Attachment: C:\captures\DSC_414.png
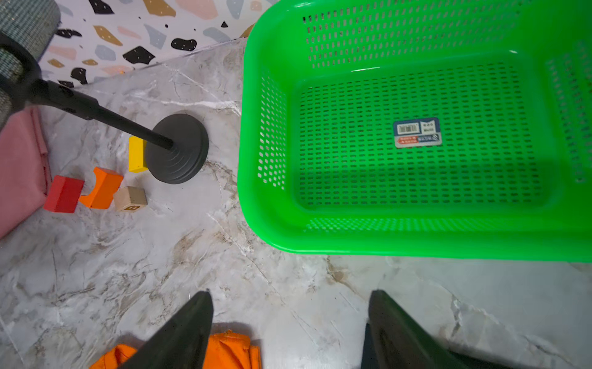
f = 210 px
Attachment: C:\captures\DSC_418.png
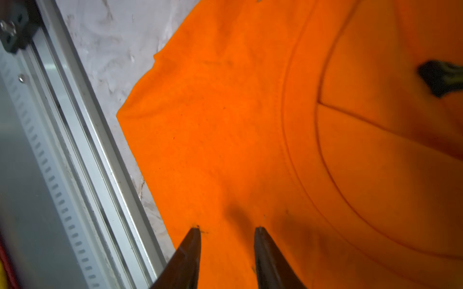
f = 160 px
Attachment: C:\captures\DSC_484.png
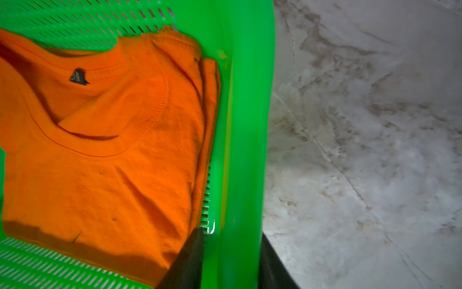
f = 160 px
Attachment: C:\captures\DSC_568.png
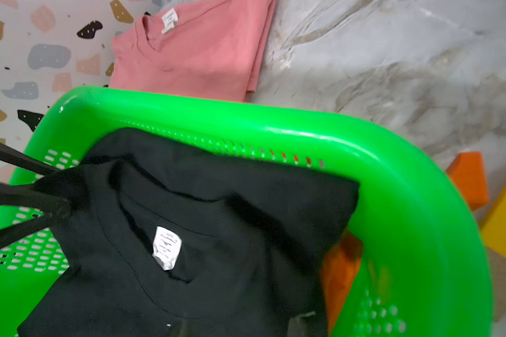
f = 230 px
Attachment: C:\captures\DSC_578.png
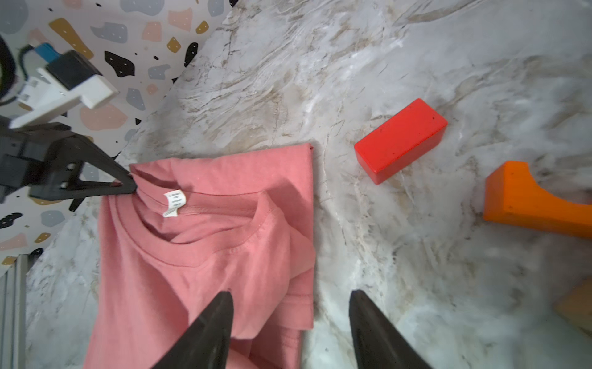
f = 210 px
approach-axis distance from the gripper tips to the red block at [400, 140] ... 8.6 cm
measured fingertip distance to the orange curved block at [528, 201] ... 13.7 cm
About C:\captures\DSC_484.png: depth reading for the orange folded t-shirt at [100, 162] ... 15.5 cm
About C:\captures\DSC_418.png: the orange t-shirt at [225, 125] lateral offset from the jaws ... 0.3 cm to the left
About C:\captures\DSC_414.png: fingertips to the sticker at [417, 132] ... 16.1 cm to the right / 2.3 cm up / 20.6 cm forward
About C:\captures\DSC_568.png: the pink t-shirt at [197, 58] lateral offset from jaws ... 5.8 cm to the left
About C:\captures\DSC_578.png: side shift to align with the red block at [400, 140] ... 7.7 cm to the right
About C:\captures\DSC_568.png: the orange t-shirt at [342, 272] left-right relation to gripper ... Right
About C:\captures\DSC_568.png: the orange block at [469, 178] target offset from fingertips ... 13.2 cm to the right / 3.6 cm up / 6.5 cm forward
